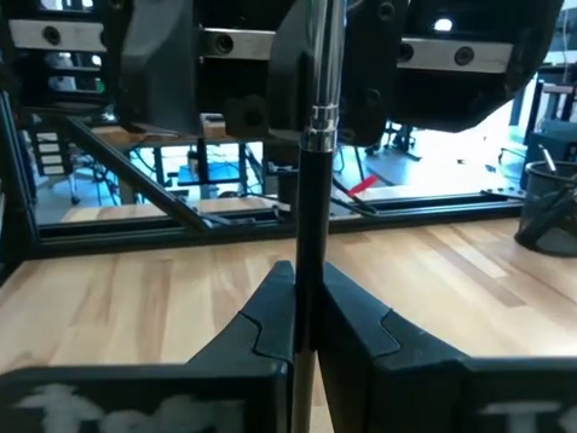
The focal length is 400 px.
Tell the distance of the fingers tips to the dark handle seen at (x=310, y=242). approximately 2.3 cm
